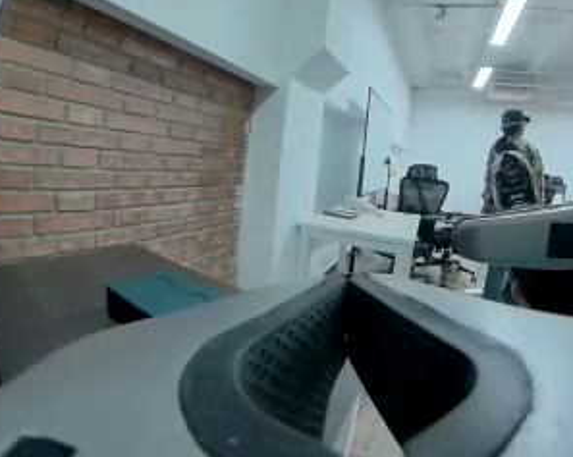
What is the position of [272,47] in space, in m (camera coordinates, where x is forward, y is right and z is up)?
(1.150, -0.089, 0.804)

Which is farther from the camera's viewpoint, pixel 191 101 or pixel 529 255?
pixel 191 101

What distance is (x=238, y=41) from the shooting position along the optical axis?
3.151ft

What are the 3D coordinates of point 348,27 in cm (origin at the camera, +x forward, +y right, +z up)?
(130.8, 31.3, 108.6)

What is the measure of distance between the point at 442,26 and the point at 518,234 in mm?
4130

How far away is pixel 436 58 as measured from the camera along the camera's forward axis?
3723 millimetres

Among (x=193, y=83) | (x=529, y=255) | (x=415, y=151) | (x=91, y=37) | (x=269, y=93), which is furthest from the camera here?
(x=415, y=151)

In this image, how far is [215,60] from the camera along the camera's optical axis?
0.958m

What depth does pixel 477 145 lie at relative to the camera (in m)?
3.914

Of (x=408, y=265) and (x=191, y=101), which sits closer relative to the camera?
(x=191, y=101)

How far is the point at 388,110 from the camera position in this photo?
8.874 ft

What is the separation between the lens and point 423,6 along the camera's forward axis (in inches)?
95.35

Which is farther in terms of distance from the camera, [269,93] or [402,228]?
[402,228]

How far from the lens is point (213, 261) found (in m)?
1.373

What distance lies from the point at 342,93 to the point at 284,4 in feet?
3.094

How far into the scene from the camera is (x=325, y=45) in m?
1.124

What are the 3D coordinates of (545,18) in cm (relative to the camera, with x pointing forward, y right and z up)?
(200.8, 312.0, 234.4)

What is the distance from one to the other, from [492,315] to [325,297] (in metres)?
0.055

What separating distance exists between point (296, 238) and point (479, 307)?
4.946 feet

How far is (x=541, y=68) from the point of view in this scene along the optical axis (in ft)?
10.255

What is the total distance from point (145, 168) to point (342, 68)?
3.559 ft

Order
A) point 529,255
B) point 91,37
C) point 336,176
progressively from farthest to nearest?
1. point 336,176
2. point 91,37
3. point 529,255

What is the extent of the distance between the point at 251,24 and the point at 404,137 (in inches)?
156.32
